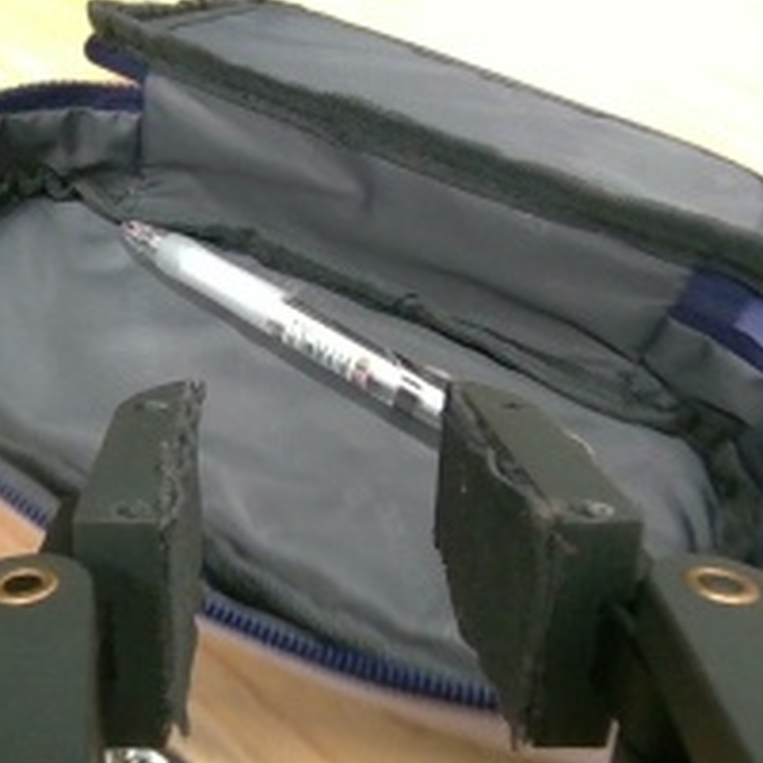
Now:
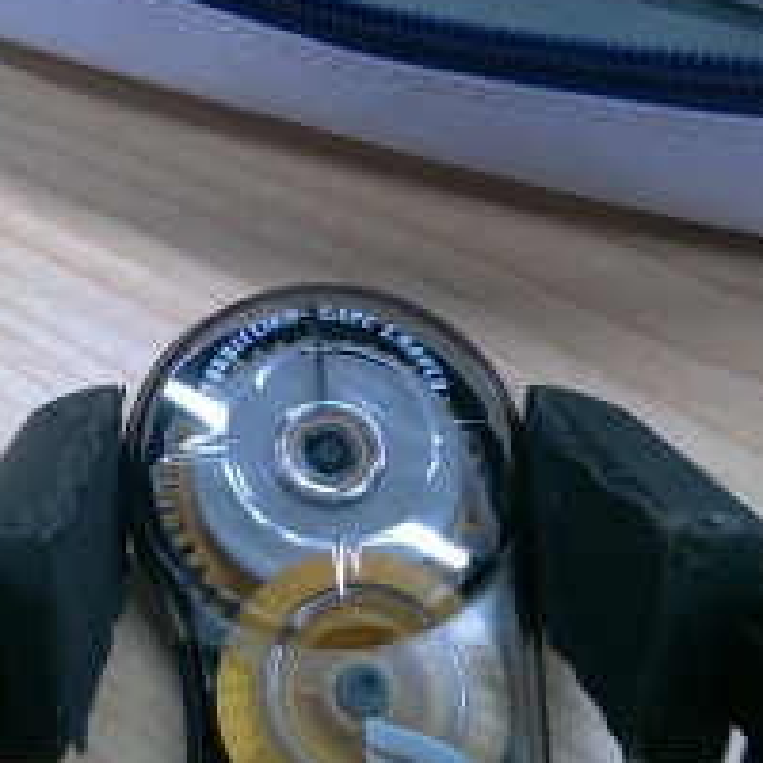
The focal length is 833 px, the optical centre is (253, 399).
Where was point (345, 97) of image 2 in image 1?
hidden
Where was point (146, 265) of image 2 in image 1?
out of view
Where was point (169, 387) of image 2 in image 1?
out of view
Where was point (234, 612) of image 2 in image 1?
out of view
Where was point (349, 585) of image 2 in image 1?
out of view
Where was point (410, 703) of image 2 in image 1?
out of view
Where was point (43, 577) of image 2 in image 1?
on the gripper
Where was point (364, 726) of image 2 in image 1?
out of view
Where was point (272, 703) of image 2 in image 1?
out of view
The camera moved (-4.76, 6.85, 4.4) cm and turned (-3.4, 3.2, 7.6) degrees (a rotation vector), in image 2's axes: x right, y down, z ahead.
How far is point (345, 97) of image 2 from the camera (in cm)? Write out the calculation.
In image 1: hidden, so can't triangulate
Depth ≈ 11.7 cm
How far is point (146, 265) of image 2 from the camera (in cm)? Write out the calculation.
In image 1: out of view, so can't triangulate
Depth ≈ 13.6 cm
